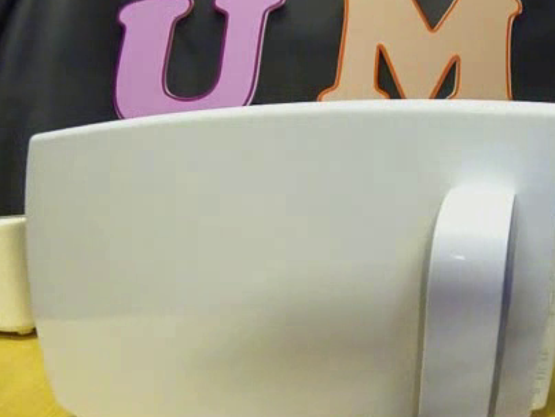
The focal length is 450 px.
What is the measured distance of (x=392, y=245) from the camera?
0.407ft

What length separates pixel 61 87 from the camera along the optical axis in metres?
0.720

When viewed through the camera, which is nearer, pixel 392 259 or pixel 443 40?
pixel 392 259

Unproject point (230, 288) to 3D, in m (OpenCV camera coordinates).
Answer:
(-0.018, 0.031, 0.154)

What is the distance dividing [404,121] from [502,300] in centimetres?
6.3

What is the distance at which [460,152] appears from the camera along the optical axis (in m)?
0.115

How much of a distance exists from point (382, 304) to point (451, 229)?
0.038 m

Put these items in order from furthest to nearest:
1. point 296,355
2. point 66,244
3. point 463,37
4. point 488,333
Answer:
point 463,37 > point 66,244 > point 296,355 > point 488,333

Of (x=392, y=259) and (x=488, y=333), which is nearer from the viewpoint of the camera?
(x=488, y=333)

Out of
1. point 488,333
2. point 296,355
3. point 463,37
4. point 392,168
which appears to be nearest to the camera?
point 488,333

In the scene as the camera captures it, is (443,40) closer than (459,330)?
No

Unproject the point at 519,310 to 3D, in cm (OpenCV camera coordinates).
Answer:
(6.9, 3.4, 11.1)

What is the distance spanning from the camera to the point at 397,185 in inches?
4.83

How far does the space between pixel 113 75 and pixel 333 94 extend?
0.390m

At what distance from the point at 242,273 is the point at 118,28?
73.9cm

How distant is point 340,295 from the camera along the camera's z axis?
0.436ft

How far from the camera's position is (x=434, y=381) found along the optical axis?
0.335 feet

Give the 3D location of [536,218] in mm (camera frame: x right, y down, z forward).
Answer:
(72, 2, 108)

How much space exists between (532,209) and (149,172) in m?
0.139

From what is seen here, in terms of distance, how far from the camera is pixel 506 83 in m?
0.617

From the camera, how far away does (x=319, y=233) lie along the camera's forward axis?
0.135 m

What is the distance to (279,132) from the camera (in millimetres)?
140

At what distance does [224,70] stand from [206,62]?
0.039m
